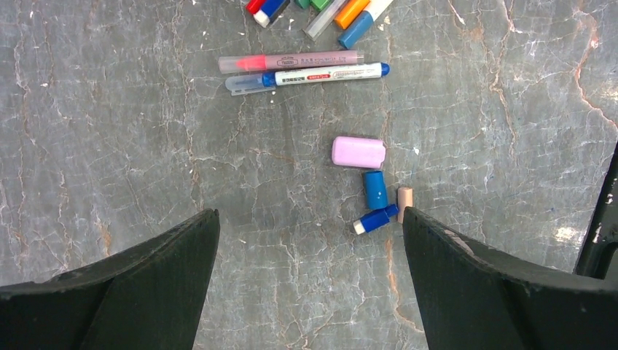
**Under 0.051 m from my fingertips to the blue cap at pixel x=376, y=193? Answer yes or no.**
no

